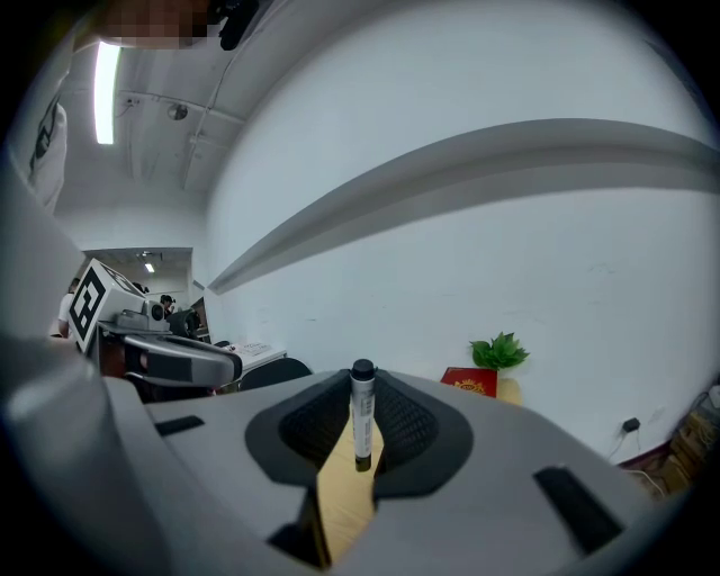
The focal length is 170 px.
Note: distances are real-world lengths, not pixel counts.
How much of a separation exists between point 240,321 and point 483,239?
2.286 metres

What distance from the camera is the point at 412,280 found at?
0.616 m

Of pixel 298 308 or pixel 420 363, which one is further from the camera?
pixel 298 308

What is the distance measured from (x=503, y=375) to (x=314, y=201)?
958mm

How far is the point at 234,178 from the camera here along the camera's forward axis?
1.242 m

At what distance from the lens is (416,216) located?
0.583 meters

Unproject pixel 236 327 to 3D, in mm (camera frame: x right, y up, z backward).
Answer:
(-1593, -523, -1851)

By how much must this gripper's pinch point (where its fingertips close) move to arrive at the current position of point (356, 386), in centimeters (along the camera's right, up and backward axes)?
(0.3, -1.4, 0.2)

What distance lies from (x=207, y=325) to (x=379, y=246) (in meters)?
3.464

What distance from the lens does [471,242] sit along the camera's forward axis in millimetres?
490

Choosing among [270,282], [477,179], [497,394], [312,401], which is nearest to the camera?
[312,401]

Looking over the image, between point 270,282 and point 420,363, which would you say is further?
point 270,282

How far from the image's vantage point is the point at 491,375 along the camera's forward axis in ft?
1.383

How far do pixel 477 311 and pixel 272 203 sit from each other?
107.5cm

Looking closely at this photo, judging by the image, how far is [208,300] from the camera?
7.597 ft

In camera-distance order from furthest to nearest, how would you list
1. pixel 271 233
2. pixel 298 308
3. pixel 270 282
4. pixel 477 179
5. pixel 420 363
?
pixel 270 282, pixel 298 308, pixel 271 233, pixel 420 363, pixel 477 179

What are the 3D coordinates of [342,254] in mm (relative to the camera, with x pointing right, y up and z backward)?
(-91, 151, -787)

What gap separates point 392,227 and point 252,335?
169.3 centimetres

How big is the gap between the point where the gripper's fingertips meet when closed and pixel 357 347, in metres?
0.718

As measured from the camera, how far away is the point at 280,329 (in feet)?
3.844

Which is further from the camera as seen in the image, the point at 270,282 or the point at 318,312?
the point at 270,282

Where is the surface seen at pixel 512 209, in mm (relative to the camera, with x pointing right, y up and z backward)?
(475, 244, -404)

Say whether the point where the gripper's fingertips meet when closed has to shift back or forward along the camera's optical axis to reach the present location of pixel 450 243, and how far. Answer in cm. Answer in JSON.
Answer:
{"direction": "forward", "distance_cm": 42.2}

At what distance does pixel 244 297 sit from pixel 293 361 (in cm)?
106.3

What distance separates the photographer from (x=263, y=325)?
134.2cm

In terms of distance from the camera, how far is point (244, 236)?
1065 millimetres

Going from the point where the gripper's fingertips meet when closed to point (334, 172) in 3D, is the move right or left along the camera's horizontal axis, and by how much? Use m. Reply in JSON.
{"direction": "left", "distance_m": 0.095}
